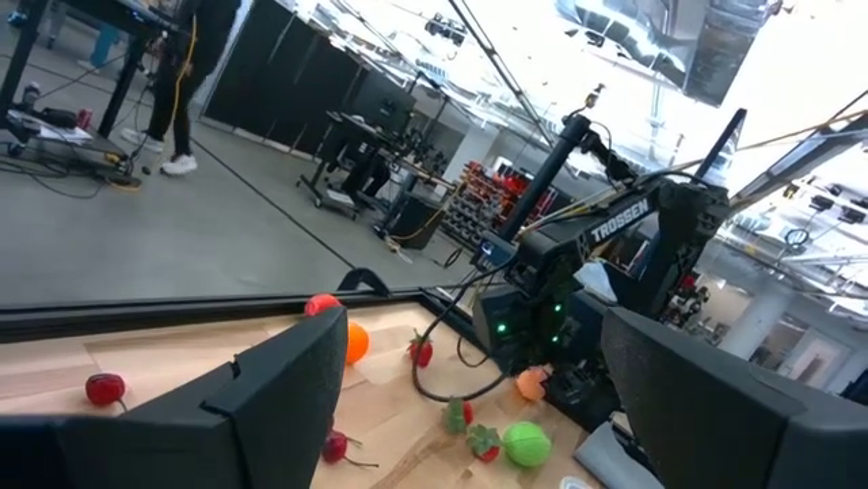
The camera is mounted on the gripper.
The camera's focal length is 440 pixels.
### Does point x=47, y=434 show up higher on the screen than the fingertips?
no

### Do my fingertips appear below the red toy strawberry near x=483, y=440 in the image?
no

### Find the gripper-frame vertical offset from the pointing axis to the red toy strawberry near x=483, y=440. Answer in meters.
down 0.311 meters

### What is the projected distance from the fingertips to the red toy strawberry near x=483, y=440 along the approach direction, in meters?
0.289 meters

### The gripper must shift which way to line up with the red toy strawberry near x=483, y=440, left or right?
right

